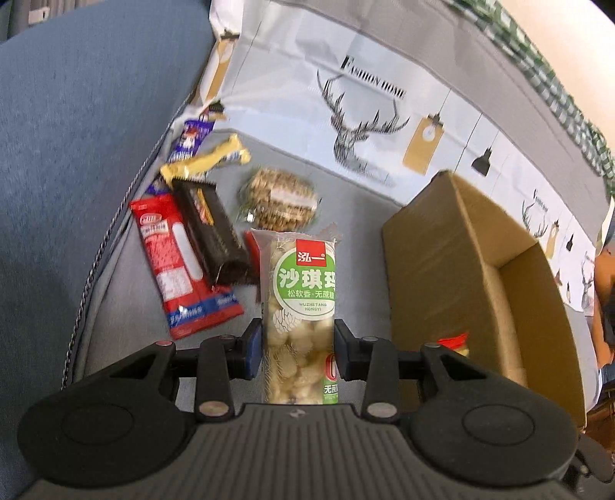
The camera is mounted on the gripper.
- Let me check the distance from the point at column 228, row 342 to the deer-print cloth at column 365, row 112. (Unit: m)
- 0.49 metres.
- Let me check the distance from the red pack at column 173, row 262 to the yellow bar at column 208, row 160. (Unit: m)
- 0.12 metres.
- Let me check the distance from the purple packet at column 190, row 140 to the nut bar at column 279, row 198. (Unit: m)
- 0.12 metres.
- Let me check the distance from the dark brown pack at column 215, row 235 to the green label at column 305, row 272. (Unit: m)
- 0.13 metres.
- Let me check the distance from the open cardboard box at column 442, row 254 to the point at column 103, row 215. (Unit: m)
- 0.30 metres.
- Let me check the distance from the point at column 266, row 379 to the point at column 535, row 270. (Unit: m)
- 0.49 metres.
- i need the depth for the yellow bar at column 208, row 160
(Unit: m)
- 0.28 metres.
